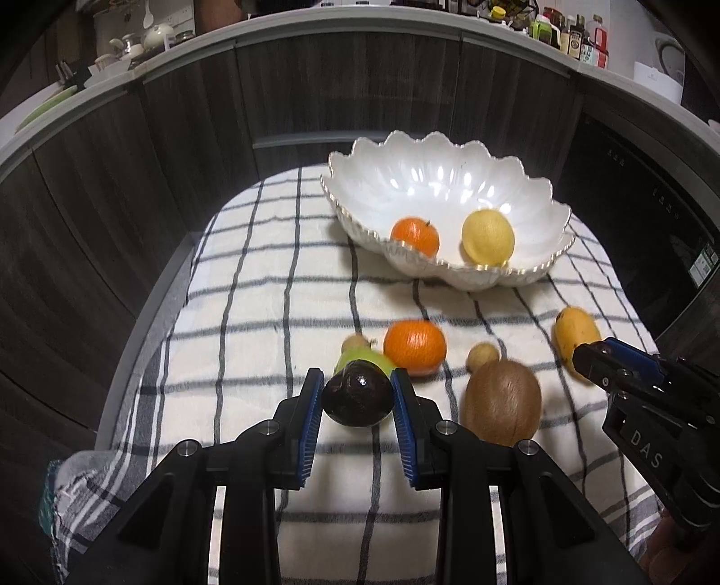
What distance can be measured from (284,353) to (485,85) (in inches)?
31.81

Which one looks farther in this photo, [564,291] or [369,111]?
[369,111]

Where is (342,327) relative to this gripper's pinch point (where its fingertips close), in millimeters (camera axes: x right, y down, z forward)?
(-12, -17, 100)

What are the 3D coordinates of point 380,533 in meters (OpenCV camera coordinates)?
(0.015, 0.144, 0.132)

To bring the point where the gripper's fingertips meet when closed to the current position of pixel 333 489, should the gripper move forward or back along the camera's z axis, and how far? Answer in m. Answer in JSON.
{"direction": "forward", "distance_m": 0.021}

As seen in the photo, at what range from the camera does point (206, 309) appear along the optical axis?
242 millimetres

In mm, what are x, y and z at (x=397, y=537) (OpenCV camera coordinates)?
(25, 147, 129)

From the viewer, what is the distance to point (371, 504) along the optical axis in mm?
144

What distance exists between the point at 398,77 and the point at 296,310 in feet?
2.245

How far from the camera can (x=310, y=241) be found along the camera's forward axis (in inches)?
11.81

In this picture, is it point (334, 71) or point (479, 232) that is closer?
point (479, 232)

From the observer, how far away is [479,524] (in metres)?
0.039

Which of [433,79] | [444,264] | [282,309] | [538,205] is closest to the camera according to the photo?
[444,264]

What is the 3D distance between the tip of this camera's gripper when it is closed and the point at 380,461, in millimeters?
79

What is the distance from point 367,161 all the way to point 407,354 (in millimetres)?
270

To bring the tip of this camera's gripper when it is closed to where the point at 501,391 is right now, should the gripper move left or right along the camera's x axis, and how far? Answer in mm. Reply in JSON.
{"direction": "right", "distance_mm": 89}

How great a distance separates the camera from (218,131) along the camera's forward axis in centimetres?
64.6

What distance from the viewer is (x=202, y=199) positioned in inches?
33.42

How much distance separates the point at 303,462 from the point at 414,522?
0.129m

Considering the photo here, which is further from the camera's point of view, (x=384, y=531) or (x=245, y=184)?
(x=245, y=184)

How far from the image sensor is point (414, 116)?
62.3cm

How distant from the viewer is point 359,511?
141 millimetres

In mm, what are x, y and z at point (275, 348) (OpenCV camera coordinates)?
(-66, 35, 218)

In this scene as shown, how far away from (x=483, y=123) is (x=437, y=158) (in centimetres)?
46.2

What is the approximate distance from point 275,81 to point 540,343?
818 mm

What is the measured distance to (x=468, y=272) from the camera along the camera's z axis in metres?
0.191

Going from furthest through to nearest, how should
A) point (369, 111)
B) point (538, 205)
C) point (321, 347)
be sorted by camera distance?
point (369, 111) > point (538, 205) > point (321, 347)
